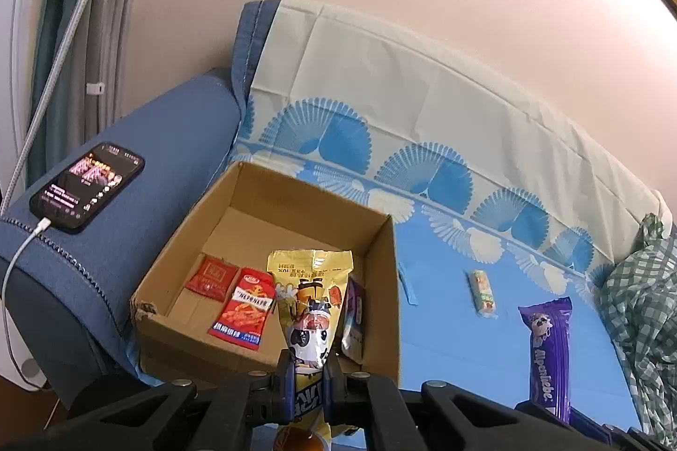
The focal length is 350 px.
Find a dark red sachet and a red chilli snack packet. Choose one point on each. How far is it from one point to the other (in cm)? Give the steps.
Dark red sachet: at (212, 274), depth ≈ 46.9 cm
Red chilli snack packet: at (245, 309), depth ≈ 45.2 cm
Gap in the image plane ≈ 6.8 cm
Depth gap = 46.9 − 45.2 = 1.7 cm
Straight-line distance = √(gap in the image plane² + depth gap²) = √(6.8² + 1.7²) = 7.0 cm
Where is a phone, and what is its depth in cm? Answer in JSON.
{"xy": [88, 188], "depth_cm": 32.4}
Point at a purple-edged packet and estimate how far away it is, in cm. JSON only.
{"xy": [355, 321], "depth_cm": 48.7}
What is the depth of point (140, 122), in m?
0.48
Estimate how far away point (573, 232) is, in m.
0.87
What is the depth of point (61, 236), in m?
0.28
